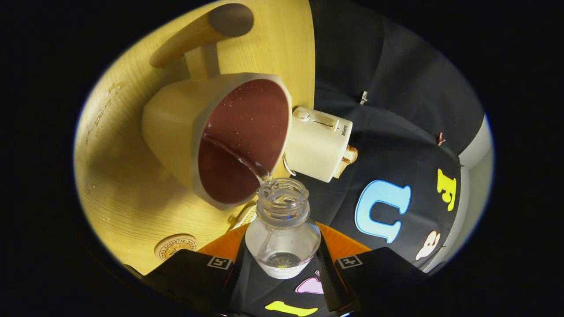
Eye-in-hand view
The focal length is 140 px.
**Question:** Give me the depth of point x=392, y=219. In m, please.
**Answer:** 0.485

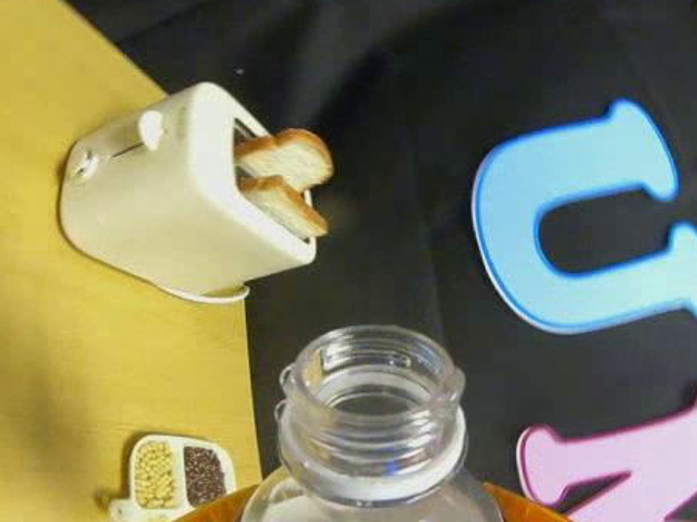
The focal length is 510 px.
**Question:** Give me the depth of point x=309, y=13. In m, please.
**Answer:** 0.918

